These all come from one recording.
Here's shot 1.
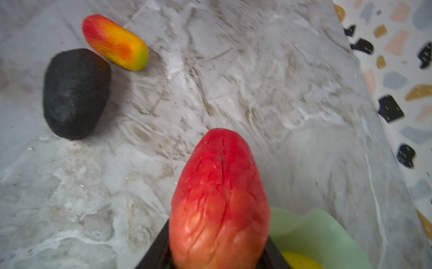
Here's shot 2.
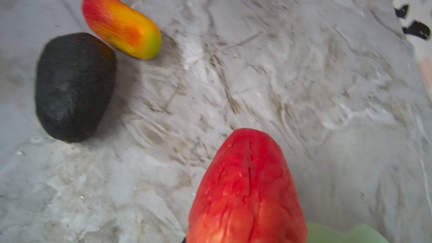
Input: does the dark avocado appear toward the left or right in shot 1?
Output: left
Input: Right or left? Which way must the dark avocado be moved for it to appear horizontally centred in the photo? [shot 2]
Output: right
